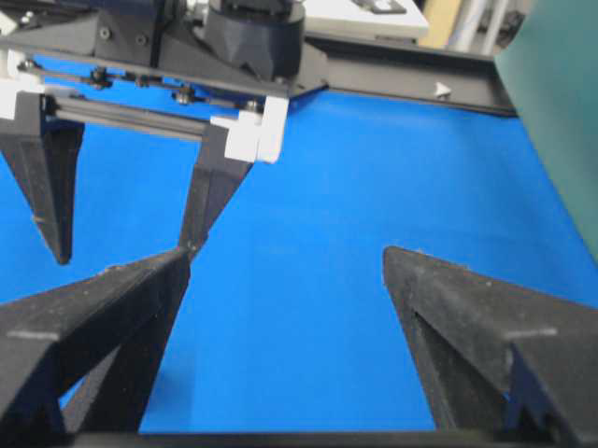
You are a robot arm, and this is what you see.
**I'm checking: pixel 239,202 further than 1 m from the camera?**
No

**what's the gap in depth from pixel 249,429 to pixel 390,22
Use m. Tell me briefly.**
From the viewpoint, pixel 390,22 is farther than pixel 249,429 by approximately 0.652 m.

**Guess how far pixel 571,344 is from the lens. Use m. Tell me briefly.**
From the lens, pixel 571,344 is about 0.084 m away.

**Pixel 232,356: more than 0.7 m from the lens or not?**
No

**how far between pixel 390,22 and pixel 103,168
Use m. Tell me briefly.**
A string stretched from pixel 390,22 to pixel 103,168 would measure 0.666 m.

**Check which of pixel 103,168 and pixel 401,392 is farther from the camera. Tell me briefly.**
Of pixel 103,168 and pixel 401,392, the one sitting further away is pixel 103,168.

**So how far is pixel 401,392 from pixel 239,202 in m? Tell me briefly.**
The vector from pixel 401,392 to pixel 239,202 has a length of 0.240 m.

